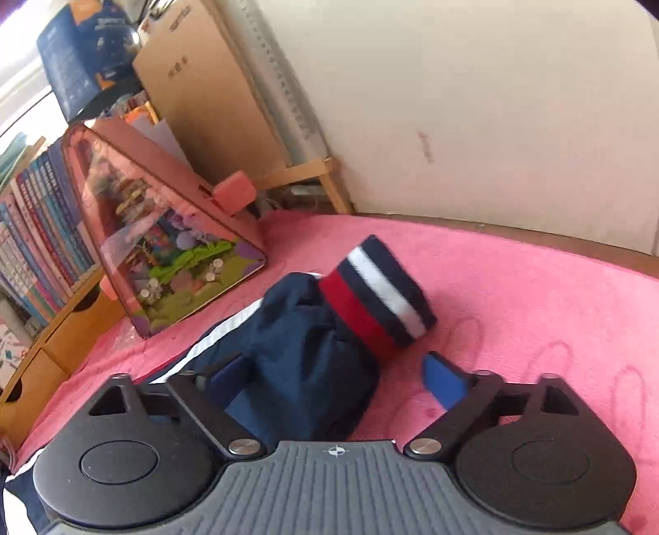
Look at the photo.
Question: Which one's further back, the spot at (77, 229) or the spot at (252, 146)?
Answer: spot at (77, 229)

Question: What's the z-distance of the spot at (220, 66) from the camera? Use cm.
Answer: 23.5

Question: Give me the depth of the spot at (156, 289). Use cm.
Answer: 26.8

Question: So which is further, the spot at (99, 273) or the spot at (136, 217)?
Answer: spot at (99, 273)

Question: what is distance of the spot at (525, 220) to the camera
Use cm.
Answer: 18.9

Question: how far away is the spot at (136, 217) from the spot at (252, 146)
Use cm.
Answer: 14.2

